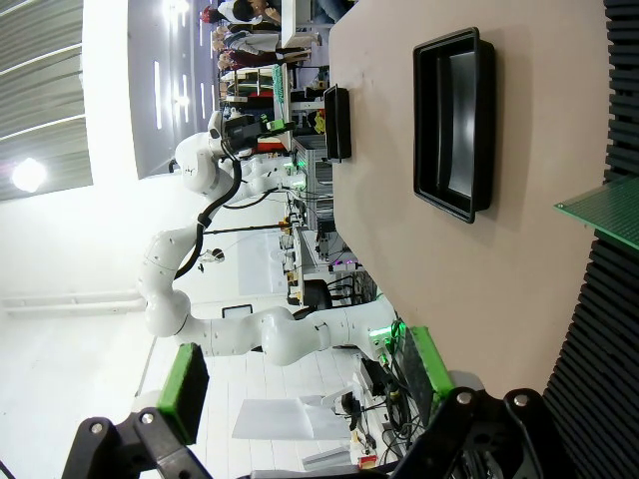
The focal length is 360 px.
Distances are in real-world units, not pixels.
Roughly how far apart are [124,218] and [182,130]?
2.69 metres

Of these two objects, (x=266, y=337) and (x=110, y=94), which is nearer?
(x=266, y=337)

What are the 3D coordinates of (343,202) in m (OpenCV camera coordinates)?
(0.058, -0.122, 0.949)

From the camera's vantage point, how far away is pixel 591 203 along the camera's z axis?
0.446ft

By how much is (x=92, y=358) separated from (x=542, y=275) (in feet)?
15.57

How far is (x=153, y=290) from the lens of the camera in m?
0.90

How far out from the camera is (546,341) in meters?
0.27

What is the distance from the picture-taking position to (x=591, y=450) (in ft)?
0.58

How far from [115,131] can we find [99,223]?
126.1cm

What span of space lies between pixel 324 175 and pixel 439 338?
2395 millimetres

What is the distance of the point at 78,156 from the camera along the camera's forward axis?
385.9 cm

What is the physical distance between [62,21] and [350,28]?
4.82 meters

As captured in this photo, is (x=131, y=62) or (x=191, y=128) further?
(x=191, y=128)

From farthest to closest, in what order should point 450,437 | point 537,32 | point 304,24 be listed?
point 304,24
point 537,32
point 450,437

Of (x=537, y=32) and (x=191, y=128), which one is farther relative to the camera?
(x=191, y=128)

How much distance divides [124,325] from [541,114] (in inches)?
204.92

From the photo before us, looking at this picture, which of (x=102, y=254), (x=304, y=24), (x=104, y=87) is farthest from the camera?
(x=102, y=254)

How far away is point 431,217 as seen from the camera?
1.564 ft

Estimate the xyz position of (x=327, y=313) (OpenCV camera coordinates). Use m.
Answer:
(0.017, 0.192, 1.035)

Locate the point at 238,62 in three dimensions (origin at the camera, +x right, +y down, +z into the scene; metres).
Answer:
(-1.321, -2.916, 5.043)

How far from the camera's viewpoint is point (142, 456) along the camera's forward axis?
3.44 inches

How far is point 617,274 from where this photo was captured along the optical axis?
6.71 inches

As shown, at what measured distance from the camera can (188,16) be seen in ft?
19.59
